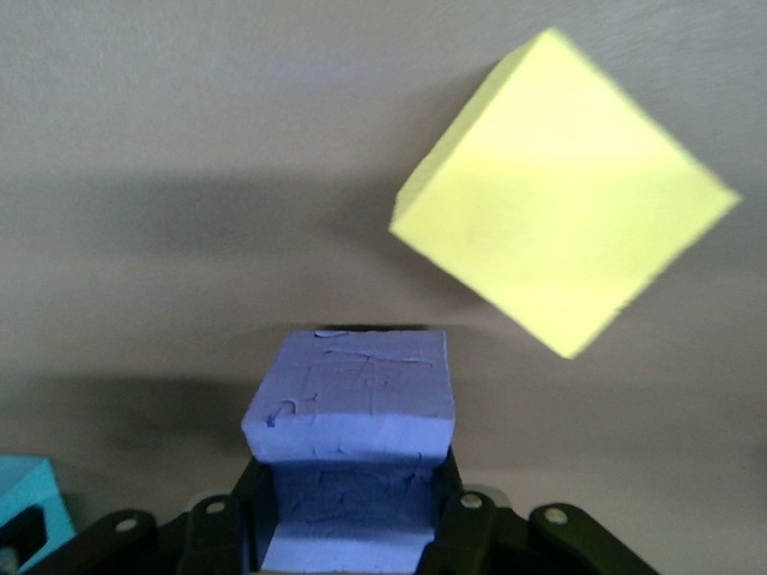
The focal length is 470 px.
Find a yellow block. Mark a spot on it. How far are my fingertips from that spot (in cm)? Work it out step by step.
Where the fingertips would meet: at (355, 458), depth ≈ 16.4 cm
Yellow block: at (555, 198), depth ≈ 11.4 cm
Forward = object depth − fingertip depth = 11.4 − 16.4 = -5.0 cm
Right of the fingertips ≈ 5.2 cm
Down from the fingertips ≈ -8.2 cm
Distance = √(forward² + right² + down²) = √((-5.0)² + 5.2² + (-8.2)²) = 10.9 cm
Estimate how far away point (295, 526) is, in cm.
14.4
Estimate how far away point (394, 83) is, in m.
0.162
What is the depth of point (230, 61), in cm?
16.4
